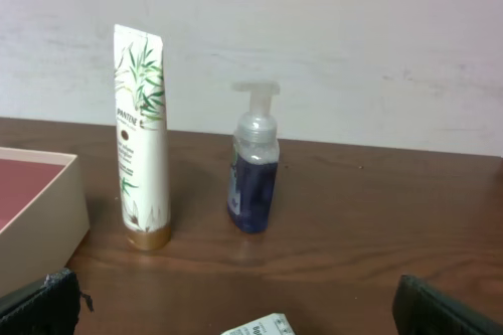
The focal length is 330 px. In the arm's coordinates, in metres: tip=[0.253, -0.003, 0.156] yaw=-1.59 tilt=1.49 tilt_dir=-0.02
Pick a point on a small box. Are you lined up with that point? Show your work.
Small box: pixel (17, 235)
Going straight down, the gripper lands: below the image
Error right in the image ≈ -0.152 m
Error up in the image ≈ 0.117 m
Image right, in the arm's axes = (cos(yaw), sin(yaw)) = (cos(-1.59), sin(-1.59)) = (-0.019, -1.000)
Image up, in the arm's axes = (-sin(yaw), cos(yaw)) = (1.000, -0.019)
Move = error right × image right + error up × image up = -0.152 × (-0.019, -1.000) + 0.117 × (1.000, -0.019) = (0.120, 0.150) m
New position = tip + move = (0.253, -0.003) + (0.120, 0.150) = (0.373, 0.147) m
Length of the move = √(0.120² + 0.150²) = 0.192 m
Lined up (within 0.02 m)? 0.192 ≥ 0.02, so no
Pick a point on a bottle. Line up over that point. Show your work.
Bottle: pixel (257, 149)
Going straight down, the gripper lands: below the image
Error right in the image ≈ 0.026 m
Error up in the image ≈ 0.247 m
Image right, in the arm's axes = (cos(yaw), sin(yaw)) = (cos(-1.59), sin(-1.59)) = (-0.019, -1.000)
Image up, in the arm's axes = (-sin(yaw), cos(yaw)) = (1.000, -0.019)
Move = error right × image right + error up × image up = 0.026 × (-0.019, -1.000) + 0.247 × (1.000, -0.019) = (0.247, -0.031) m
New position = tip + move = (0.253, -0.003) + (0.247, -0.031) = (0.500, -0.034) m
Length of the move = √(0.247² + (-0.031)²) = 0.249 m
Already lined up (within 0.02 m)? 0.249 ≥ 0.02, so no
